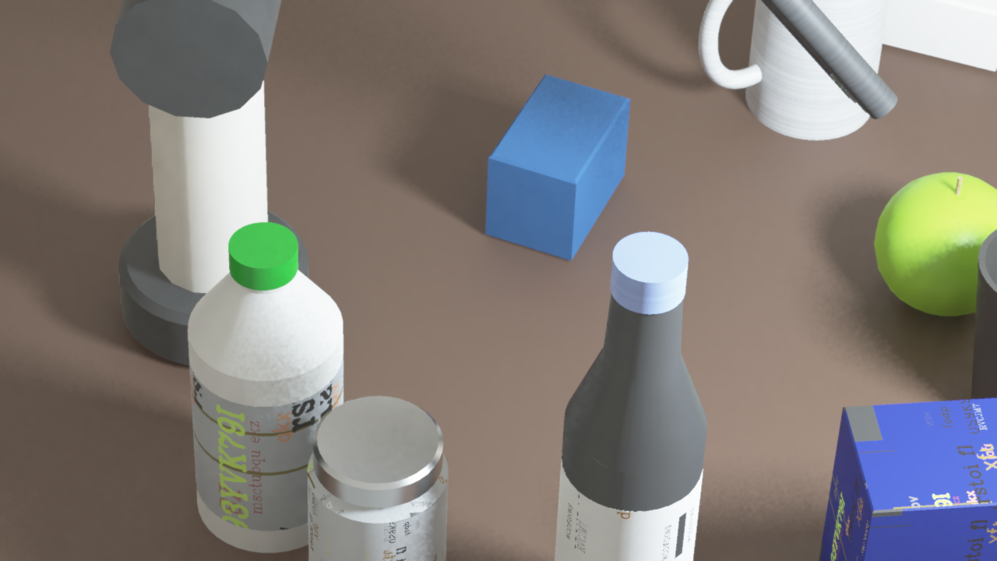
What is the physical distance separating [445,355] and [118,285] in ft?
0.56

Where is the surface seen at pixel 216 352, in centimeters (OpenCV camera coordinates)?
(-12.3, 3.1, 128.9)

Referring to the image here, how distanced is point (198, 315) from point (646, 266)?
0.23 metres

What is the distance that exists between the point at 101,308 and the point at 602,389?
0.36m

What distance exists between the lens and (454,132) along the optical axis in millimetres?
1586

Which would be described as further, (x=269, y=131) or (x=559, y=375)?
(x=269, y=131)

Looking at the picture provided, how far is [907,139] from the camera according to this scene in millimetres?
1593

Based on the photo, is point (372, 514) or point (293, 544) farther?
point (293, 544)

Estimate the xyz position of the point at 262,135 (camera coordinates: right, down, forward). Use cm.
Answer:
(-11.2, -6.8, 139.7)

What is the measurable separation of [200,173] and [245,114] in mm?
37

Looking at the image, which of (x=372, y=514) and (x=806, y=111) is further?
(x=806, y=111)

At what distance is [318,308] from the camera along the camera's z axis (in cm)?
129.8

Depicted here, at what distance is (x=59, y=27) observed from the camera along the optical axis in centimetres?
164.2

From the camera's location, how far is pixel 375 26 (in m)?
1.65

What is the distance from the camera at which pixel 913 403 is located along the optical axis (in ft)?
4.19

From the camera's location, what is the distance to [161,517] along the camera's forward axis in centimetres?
137.5

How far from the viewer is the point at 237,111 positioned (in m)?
1.37
